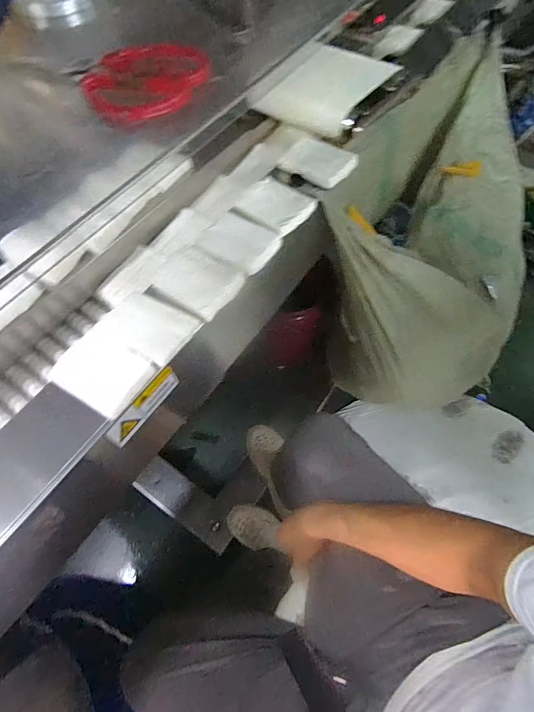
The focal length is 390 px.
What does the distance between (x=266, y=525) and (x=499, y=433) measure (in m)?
0.836

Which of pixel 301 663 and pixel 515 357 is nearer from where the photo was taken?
pixel 301 663

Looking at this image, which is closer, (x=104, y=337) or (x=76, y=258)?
(x=104, y=337)

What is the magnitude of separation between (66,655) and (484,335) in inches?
44.98

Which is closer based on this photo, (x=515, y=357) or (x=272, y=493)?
(x=272, y=493)

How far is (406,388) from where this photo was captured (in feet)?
3.356

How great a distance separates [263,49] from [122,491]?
4.066ft

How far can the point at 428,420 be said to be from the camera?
4.326 feet

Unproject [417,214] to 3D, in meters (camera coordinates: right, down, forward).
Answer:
(0.371, -0.347, 0.958)

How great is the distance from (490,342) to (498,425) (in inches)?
17.58

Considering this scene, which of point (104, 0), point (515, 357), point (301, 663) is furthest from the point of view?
point (515, 357)

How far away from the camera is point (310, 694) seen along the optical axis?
1.605 feet

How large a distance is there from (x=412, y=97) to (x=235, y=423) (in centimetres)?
102.2

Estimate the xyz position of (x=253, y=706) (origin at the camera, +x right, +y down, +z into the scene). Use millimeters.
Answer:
(-18, 449, 499)

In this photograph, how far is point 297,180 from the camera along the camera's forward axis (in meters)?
0.602

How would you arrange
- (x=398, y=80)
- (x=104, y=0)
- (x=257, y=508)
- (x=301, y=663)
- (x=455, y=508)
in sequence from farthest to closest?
(x=455, y=508), (x=257, y=508), (x=398, y=80), (x=301, y=663), (x=104, y=0)

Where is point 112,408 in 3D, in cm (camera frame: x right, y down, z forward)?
(-16.7, 5.6, 42.0)

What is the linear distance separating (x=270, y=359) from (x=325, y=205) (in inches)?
29.89

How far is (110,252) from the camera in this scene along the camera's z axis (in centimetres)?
62.3

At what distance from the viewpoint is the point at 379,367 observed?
97.0 centimetres

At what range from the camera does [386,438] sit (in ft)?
4.249

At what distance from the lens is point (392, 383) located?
990 mm

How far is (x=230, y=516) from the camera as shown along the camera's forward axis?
1.039 m
